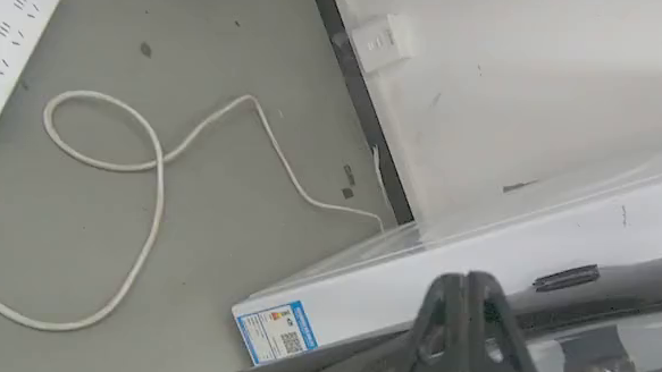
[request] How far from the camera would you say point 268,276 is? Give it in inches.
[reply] Roughly 34.6 inches from the viewpoint.
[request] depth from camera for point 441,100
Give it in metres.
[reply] Approximately 1.179 metres.
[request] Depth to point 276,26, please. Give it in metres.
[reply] 1.115 metres or so.
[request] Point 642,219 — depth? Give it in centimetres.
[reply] Point 642,219 sits about 50.3 centimetres away.
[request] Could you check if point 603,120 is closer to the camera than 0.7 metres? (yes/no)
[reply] No.
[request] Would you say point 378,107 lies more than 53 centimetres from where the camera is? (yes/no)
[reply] Yes.
